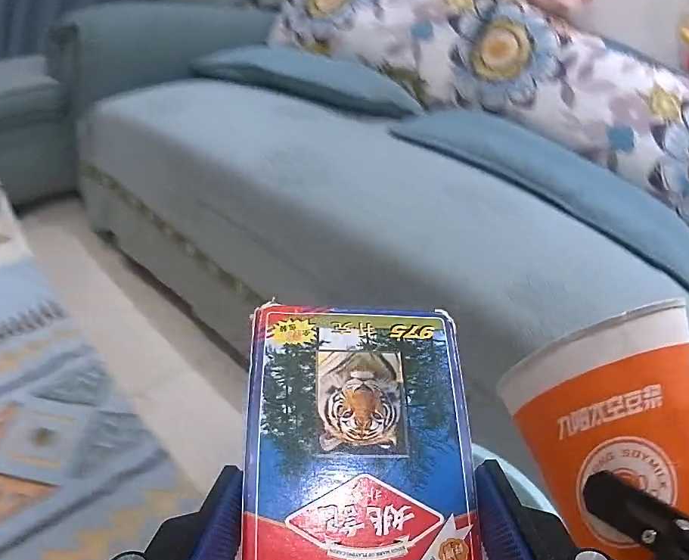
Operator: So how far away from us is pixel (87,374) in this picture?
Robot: 32.0 cm.
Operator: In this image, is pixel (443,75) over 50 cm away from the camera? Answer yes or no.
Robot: Yes.
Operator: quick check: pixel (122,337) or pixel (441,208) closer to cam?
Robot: Pixel (441,208).
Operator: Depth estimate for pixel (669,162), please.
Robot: 76.9 cm.
